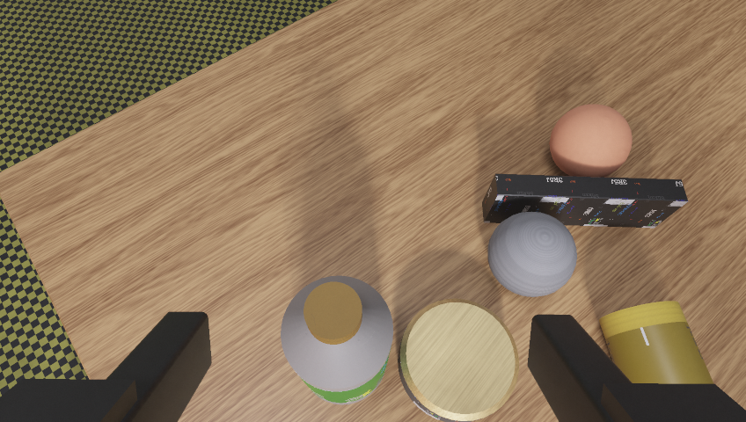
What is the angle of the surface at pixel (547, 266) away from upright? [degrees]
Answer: 52 degrees.
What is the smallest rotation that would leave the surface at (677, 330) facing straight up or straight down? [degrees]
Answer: 13 degrees.
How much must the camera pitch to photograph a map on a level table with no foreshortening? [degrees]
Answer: 27 degrees.
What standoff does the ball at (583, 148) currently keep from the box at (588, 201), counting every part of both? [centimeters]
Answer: 1.3 centimetres.
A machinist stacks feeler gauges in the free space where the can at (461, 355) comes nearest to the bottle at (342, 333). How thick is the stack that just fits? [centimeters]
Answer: 0.8 centimetres.
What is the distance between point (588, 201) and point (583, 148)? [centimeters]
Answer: 4.7 centimetres.
